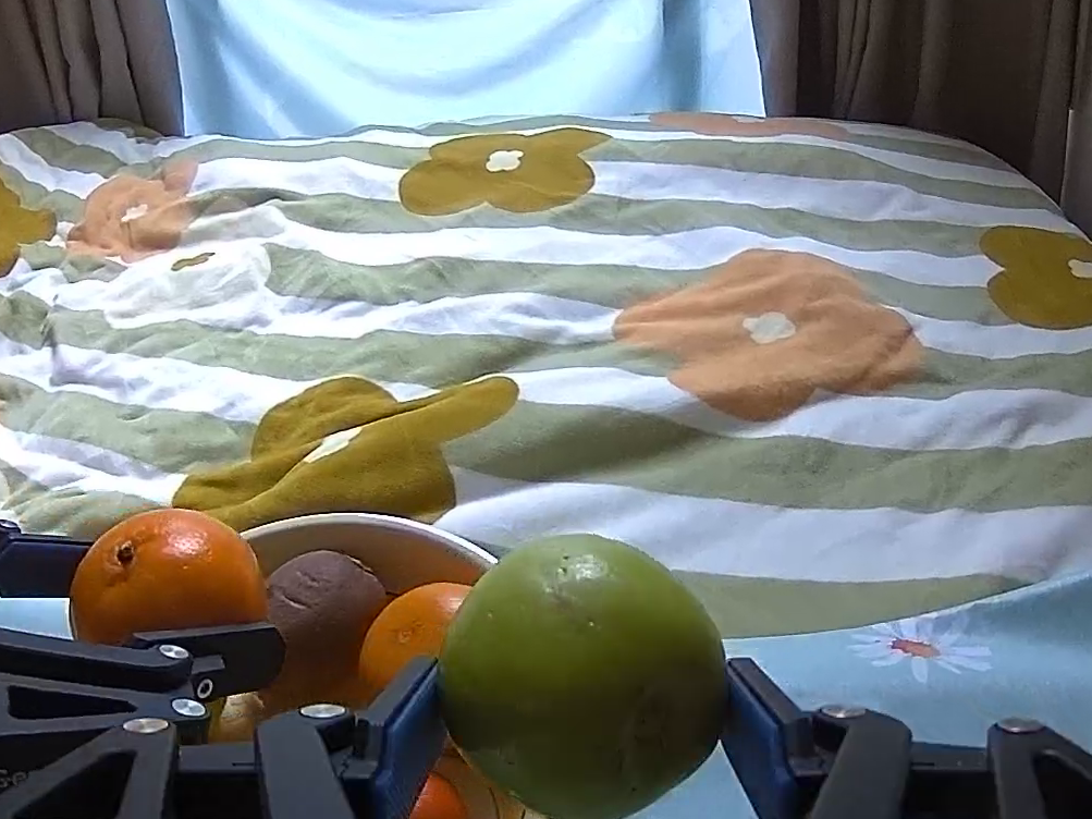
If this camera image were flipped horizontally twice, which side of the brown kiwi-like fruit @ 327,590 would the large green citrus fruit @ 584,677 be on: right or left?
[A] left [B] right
[B]

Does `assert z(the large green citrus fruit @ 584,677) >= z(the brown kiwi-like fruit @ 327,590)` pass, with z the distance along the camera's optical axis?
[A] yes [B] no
[B]

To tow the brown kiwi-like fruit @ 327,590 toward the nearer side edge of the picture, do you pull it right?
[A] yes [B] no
[B]

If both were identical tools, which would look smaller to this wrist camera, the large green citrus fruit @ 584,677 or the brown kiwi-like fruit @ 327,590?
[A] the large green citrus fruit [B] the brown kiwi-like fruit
[B]

